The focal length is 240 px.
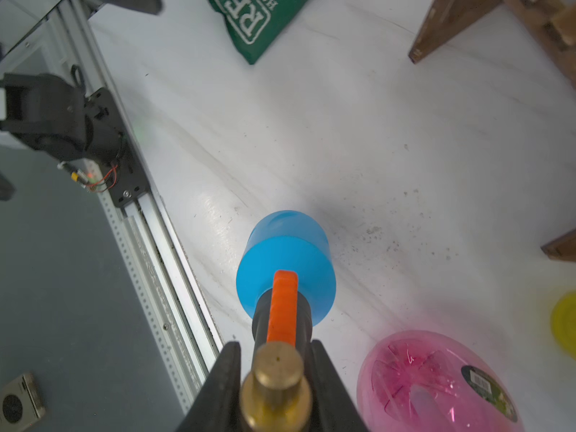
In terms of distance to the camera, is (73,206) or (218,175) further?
(73,206)

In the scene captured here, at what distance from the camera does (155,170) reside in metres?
0.396

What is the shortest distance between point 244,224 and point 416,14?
372 millimetres

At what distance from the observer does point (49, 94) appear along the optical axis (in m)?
0.267

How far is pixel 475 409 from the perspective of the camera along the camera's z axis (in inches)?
8.99

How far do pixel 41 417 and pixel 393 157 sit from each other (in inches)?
28.57

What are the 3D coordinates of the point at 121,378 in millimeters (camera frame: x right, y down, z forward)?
(-283, 257, 389)

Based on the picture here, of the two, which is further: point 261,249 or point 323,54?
point 323,54

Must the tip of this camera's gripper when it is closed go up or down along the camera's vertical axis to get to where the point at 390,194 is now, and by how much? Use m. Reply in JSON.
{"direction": "up", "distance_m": 0.078}

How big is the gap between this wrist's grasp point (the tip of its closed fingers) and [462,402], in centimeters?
24.7

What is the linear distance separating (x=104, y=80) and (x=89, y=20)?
118mm

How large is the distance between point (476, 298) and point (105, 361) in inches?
22.59

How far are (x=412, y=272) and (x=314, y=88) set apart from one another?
281mm

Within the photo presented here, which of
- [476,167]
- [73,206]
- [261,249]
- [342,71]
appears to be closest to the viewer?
[261,249]

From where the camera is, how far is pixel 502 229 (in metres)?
0.325

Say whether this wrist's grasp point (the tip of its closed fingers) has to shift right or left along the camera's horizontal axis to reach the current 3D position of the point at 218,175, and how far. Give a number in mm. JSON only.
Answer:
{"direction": "left", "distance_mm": 107}

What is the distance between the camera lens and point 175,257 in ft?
1.272

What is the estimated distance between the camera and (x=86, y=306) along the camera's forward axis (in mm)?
405

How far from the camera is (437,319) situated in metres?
0.329

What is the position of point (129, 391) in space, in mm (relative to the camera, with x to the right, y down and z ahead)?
(-266, 274, 386)

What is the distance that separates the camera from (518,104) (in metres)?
0.330

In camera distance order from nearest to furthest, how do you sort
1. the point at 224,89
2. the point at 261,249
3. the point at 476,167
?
the point at 261,249
the point at 476,167
the point at 224,89

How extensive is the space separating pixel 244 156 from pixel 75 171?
0.311 meters

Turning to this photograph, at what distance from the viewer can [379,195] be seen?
1.136 ft

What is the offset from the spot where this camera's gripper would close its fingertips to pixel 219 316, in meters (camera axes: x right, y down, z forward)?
(-0.102, 0.095, 0.275)

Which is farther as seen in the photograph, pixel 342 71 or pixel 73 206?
pixel 73 206

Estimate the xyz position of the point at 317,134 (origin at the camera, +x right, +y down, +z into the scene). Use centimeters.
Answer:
(4.2, -11.3, 36.2)
